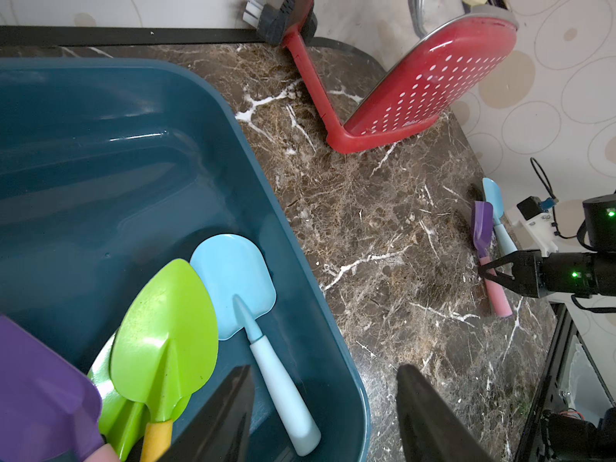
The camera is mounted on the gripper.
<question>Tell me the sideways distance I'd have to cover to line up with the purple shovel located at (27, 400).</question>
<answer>Roughly 19.5 centimetres left.</answer>
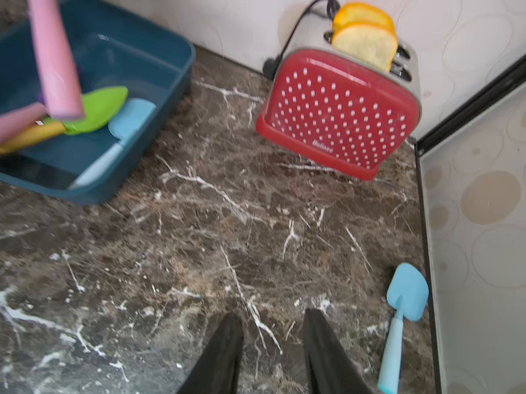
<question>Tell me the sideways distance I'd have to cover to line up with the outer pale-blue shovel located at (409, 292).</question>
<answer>Roughly 24.0 centimetres right.</answer>
